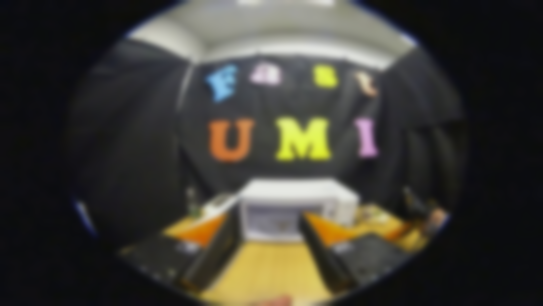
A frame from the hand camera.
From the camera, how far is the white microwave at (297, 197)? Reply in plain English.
Roughly 368 millimeters from the viewpoint.
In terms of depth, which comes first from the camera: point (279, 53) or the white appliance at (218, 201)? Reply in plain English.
the white appliance at (218, 201)
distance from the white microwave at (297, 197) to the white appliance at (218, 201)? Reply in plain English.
Around 322 millimeters.
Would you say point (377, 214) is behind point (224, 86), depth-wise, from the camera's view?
No
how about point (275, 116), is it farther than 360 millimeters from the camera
Yes
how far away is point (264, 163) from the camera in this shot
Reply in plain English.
799 millimeters from the camera.
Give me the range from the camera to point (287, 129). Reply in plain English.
That's 809 millimeters.
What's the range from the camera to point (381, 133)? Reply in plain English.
It's 722 millimeters away.
